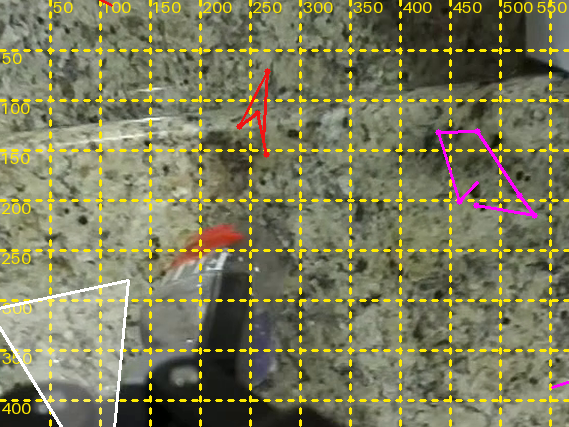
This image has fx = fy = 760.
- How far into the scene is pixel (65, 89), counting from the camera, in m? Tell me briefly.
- I'd estimate 0.607 metres.
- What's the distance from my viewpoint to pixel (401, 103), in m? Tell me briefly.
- Pixel (401, 103) sits about 0.483 metres away.
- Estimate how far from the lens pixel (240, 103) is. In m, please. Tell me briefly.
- Close to 0.602 metres.
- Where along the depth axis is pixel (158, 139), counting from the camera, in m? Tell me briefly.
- The camera is 0.497 metres from pixel (158, 139).
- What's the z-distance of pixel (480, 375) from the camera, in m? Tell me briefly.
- 0.525 metres or so.
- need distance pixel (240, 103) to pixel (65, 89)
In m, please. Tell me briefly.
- Around 0.138 metres, point to point.
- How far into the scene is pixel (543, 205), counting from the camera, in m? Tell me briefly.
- I'd estimate 0.491 metres.
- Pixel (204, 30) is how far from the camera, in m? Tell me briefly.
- About 0.588 metres from the camera.
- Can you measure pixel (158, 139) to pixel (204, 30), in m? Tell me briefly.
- My estimate is 0.132 metres.
